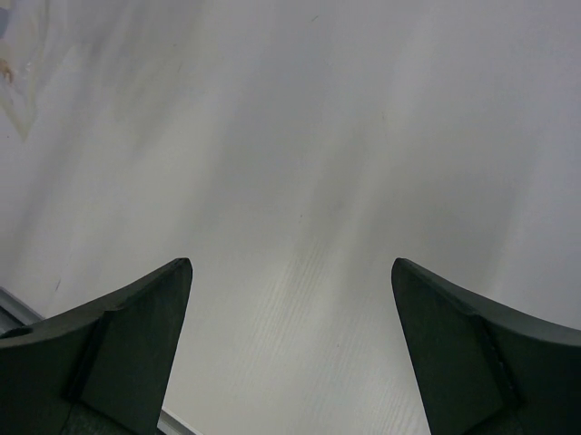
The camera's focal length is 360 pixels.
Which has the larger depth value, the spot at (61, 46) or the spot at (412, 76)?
the spot at (61, 46)
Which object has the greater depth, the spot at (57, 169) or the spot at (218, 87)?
the spot at (57, 169)
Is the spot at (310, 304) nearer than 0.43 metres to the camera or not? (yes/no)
yes
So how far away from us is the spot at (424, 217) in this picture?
around 0.272 metres
